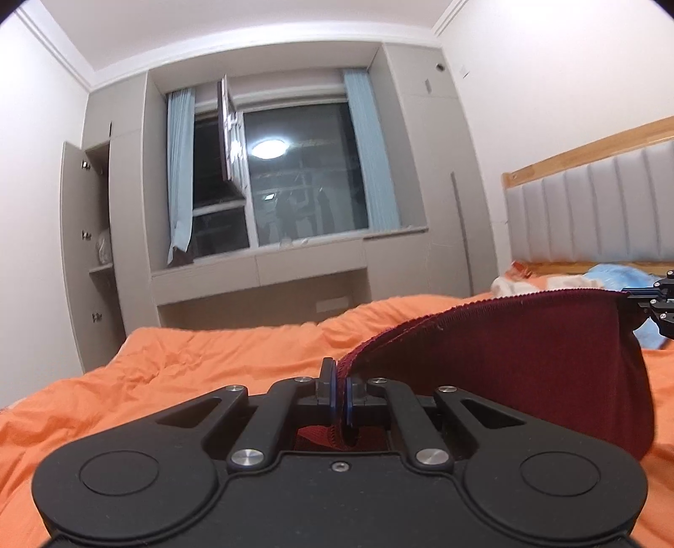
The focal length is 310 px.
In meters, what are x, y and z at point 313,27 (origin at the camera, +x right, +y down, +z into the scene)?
(-0.222, -2.081, 1.844)

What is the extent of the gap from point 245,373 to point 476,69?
2.414m

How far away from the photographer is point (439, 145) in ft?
6.711

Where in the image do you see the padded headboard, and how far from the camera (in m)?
(590, 210), 1.022 m

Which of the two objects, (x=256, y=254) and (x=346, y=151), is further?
(x=346, y=151)

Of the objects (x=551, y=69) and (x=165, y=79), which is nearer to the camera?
(x=551, y=69)

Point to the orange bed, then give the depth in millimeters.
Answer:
(189, 379), 971 millimeters

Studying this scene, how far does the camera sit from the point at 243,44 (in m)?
1.756

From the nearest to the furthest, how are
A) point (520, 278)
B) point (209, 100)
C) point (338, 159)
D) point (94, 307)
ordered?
point (520, 278)
point (94, 307)
point (209, 100)
point (338, 159)

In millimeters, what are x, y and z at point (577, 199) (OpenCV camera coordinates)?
(1064, -413, 1086)

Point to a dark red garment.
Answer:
[526,358]

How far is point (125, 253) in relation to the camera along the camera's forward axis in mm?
1685

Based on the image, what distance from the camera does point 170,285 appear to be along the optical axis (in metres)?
1.770

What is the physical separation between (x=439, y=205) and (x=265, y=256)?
1.218m

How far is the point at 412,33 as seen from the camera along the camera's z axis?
1.975 metres

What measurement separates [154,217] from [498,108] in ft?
8.087

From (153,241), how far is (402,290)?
1690 mm

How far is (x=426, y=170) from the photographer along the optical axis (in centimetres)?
203.6

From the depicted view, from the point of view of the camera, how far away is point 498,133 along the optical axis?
1777mm

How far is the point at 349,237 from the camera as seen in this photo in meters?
1.965
